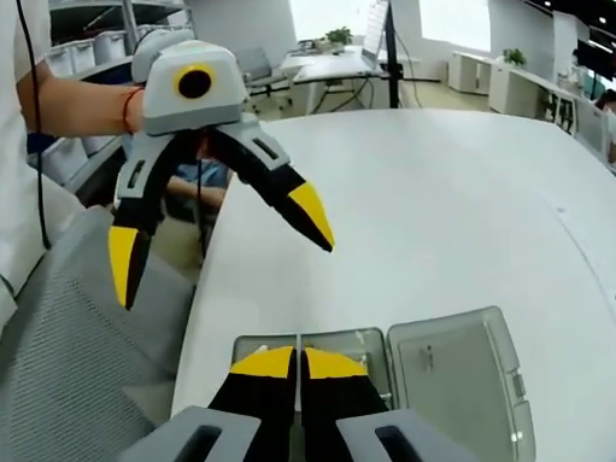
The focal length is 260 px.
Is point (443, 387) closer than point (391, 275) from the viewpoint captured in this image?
Yes

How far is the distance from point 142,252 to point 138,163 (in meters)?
0.065

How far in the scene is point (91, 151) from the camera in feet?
3.589

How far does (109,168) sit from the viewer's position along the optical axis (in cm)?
123.0

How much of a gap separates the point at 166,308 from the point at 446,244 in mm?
338

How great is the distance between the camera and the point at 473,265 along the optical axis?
0.252 meters

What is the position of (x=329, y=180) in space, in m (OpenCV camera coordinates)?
(0.036, -0.083, 0.410)

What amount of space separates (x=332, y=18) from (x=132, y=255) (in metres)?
4.653

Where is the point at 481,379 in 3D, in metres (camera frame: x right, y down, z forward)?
(0.143, 0.119, 0.145)

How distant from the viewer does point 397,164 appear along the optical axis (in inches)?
16.67

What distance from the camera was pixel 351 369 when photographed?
8.6 cm

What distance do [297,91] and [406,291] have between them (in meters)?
2.815

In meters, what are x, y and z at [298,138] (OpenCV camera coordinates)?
(-0.021, -0.213, 0.558)

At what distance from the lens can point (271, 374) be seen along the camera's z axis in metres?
0.081

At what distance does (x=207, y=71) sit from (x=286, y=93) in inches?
158.68

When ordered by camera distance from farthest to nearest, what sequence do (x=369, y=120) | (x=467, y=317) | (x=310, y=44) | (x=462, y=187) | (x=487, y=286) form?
1. (x=310, y=44)
2. (x=369, y=120)
3. (x=462, y=187)
4. (x=487, y=286)
5. (x=467, y=317)

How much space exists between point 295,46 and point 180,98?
4.494 m

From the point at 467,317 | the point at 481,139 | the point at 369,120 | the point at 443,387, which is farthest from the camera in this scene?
the point at 369,120

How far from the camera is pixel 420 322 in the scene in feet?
0.594

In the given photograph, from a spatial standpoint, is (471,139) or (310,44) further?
(310,44)

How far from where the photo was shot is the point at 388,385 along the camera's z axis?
0.152 m

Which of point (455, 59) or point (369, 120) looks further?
point (455, 59)

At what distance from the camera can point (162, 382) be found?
0.204m
